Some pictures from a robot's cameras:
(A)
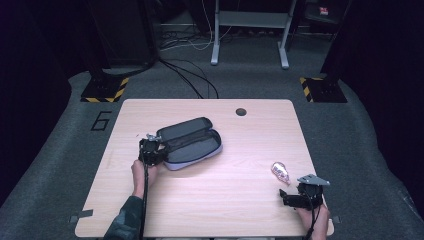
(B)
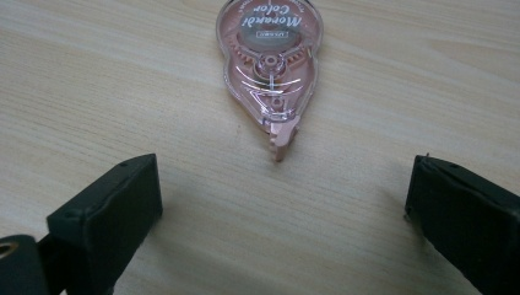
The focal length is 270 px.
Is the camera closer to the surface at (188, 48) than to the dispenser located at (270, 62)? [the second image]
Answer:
nope
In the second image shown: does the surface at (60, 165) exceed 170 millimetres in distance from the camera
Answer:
nope
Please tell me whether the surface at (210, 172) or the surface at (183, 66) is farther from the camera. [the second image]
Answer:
the surface at (183, 66)
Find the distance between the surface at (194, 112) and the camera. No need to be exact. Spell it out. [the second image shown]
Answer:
one hundred twenty millimetres
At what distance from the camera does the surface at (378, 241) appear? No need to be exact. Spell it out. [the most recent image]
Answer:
ninety-five millimetres
